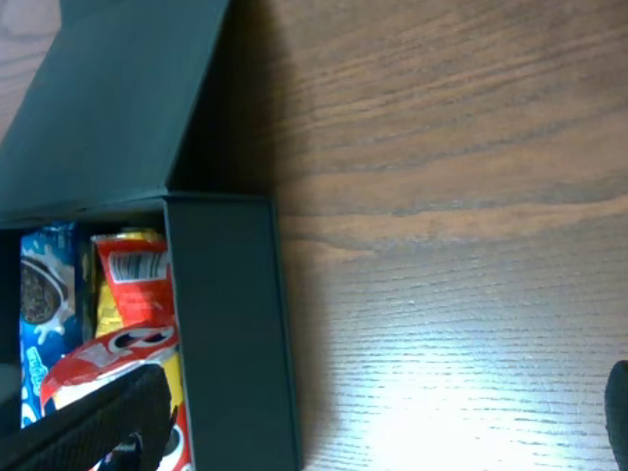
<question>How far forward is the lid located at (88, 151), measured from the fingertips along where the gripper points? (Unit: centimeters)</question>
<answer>18.6</answer>
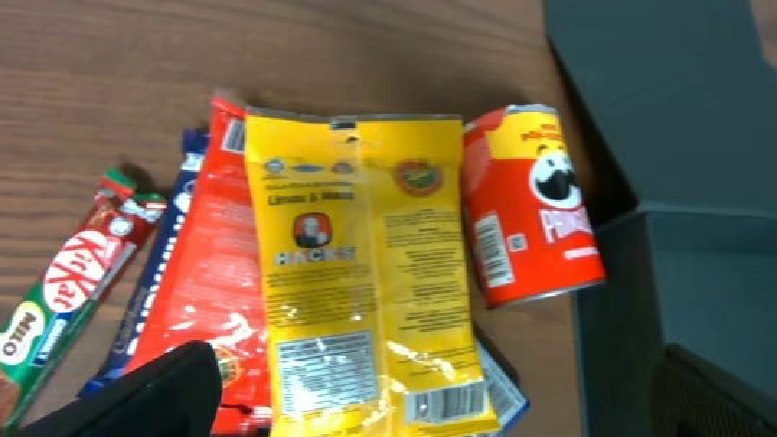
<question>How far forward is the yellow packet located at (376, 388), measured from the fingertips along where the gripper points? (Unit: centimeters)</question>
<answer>8.3</answer>
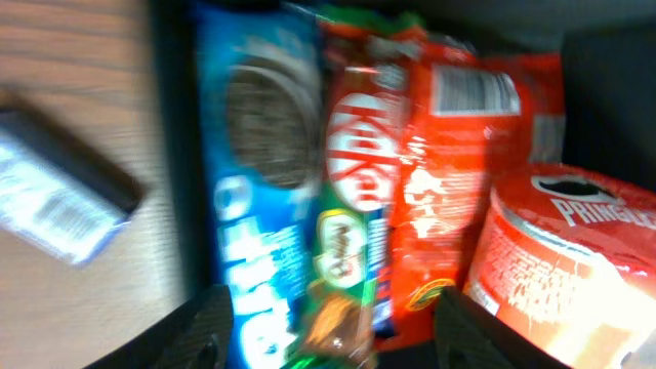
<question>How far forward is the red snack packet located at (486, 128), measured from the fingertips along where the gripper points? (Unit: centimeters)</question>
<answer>6.9</answer>
